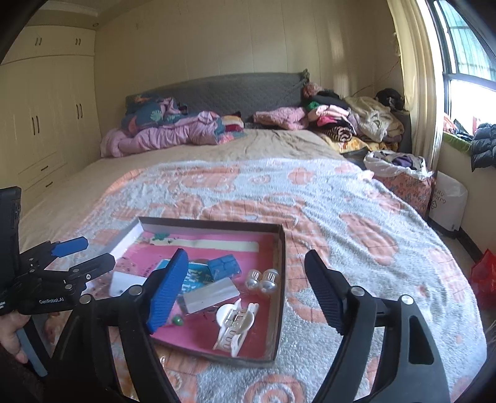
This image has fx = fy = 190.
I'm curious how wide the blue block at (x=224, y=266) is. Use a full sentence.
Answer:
For the blue block at (x=224, y=266), the width is 42 millimetres.
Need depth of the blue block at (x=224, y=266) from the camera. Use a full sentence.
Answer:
The blue block at (x=224, y=266) sits 259 millimetres from the camera.
